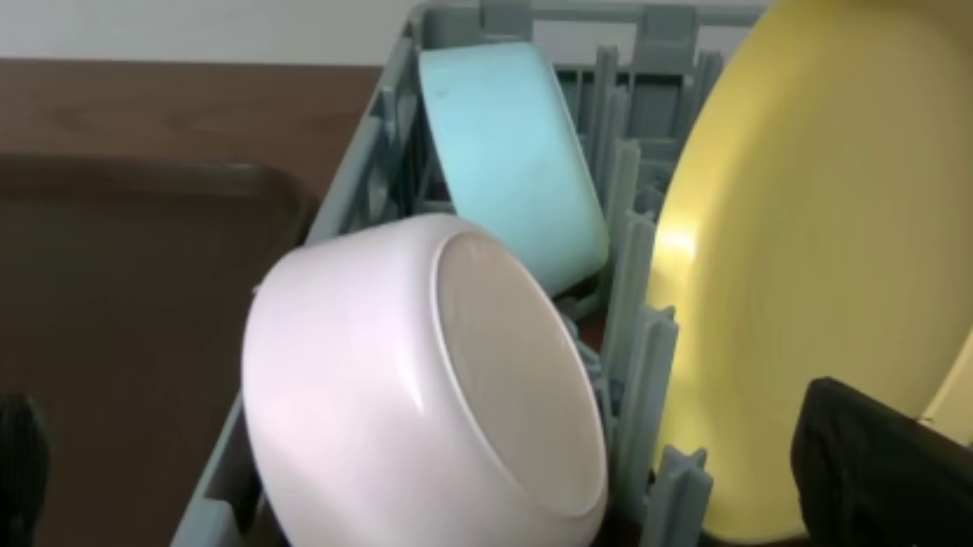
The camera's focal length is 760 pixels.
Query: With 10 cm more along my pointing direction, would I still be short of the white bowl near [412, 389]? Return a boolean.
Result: False
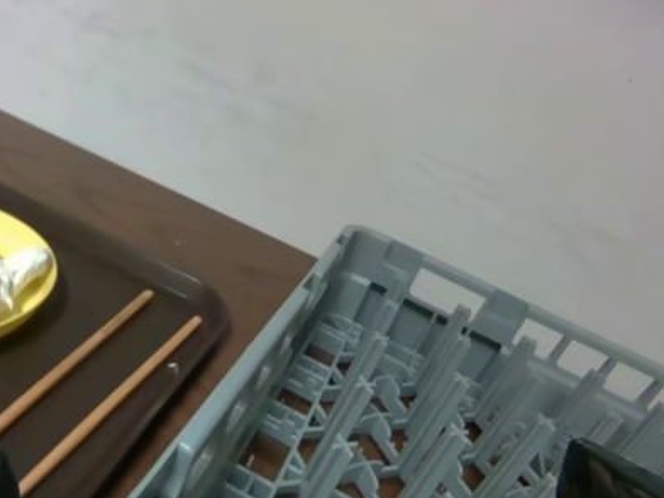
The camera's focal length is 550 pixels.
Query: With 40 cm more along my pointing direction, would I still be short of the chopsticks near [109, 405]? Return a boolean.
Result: False
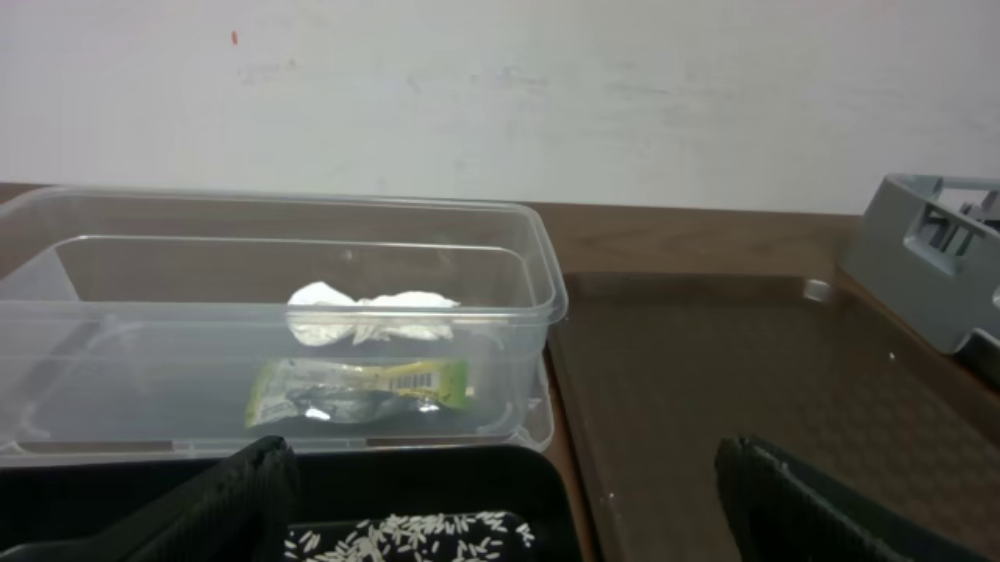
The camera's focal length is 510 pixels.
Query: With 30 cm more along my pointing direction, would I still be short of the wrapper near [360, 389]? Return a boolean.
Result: False
